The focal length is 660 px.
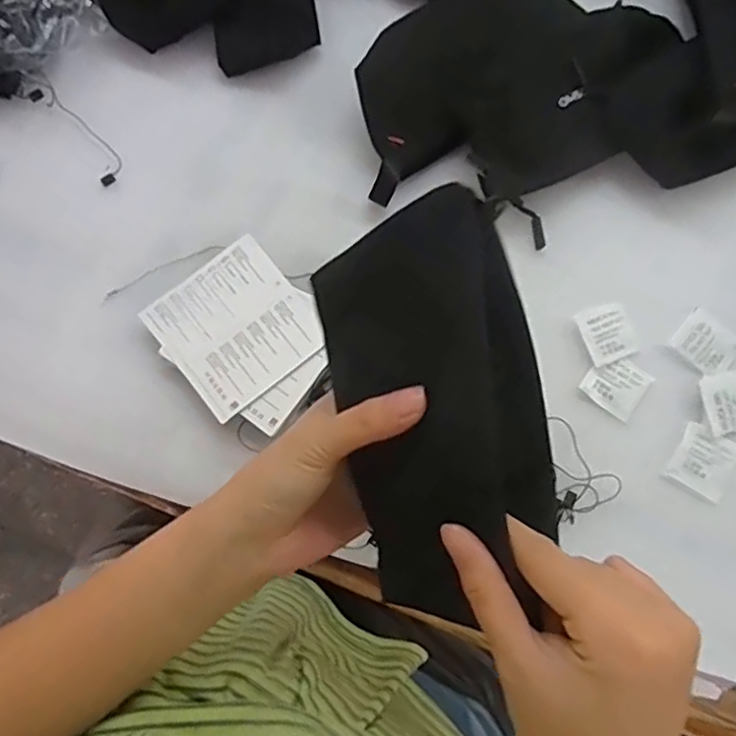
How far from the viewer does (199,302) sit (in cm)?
46.2

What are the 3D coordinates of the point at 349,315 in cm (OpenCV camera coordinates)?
(-0.8, -2.3, 29.1)

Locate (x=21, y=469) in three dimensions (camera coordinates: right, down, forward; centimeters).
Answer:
(-62.9, 18.4, 120.2)

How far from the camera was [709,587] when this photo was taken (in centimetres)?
43.1

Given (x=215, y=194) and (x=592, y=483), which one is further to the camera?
(x=215, y=194)

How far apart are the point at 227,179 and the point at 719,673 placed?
1.573ft

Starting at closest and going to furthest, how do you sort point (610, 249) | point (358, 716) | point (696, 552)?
point (358, 716)
point (696, 552)
point (610, 249)

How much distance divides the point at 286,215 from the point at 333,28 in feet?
0.512

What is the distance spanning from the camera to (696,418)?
0.450m

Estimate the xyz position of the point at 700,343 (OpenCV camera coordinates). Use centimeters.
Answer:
(23.3, -1.7, 46.3)

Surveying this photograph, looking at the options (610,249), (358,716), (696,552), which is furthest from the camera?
(610,249)

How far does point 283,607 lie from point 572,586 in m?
0.223

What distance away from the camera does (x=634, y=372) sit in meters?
0.460

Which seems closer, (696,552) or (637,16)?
(696,552)

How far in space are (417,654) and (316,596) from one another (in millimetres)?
75

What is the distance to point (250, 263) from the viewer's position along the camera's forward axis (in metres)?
0.467

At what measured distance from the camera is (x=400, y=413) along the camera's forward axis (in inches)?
10.57

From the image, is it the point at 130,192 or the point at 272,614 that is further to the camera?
the point at 130,192

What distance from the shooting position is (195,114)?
51.2 centimetres

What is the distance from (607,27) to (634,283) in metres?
0.189

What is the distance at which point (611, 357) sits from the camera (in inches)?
18.14

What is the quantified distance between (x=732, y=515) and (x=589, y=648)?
270 mm

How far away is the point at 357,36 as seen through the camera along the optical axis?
0.512 meters
